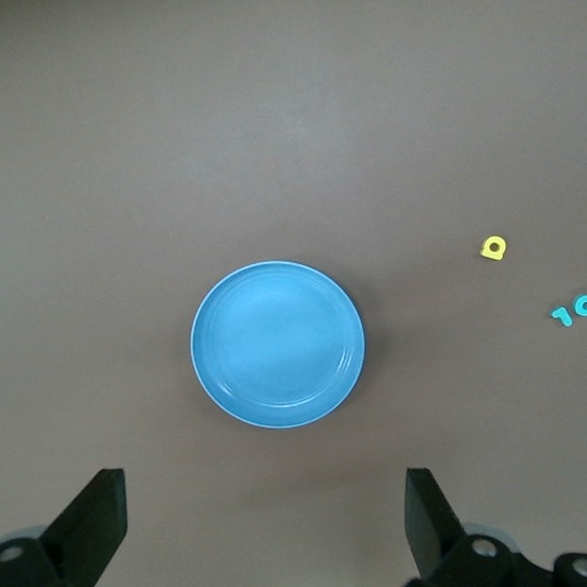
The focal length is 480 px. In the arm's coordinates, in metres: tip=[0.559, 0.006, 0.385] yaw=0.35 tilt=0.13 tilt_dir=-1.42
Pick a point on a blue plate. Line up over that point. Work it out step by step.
Blue plate: at (278, 345)
Spot straight below the gripper: (296, 279)
Error right in the image ≈ -0.023 m
Error up in the image ≈ -0.079 m
Image right, in the arm's axes = (cos(yaw), sin(yaw)) = (cos(0.35), sin(0.35)) = (0.939, 0.343)
Image up, in the arm's axes = (-sin(yaw), cos(yaw)) = (-0.343, 0.939)
Move = error right × image right + error up × image up = -0.023 × (0.939, 0.343) + (-0.079) × (-0.343, 0.939) = (0.006, -0.082) m
New position = tip + move = (0.559, 0.006) + (0.006, -0.082) = (0.565, -0.076) m
Distance to move = √(0.006² + (-0.082)²) = 0.082 m
Lined up to begin with (within 0.02 m)? 0.082 ≥ 0.02, so no
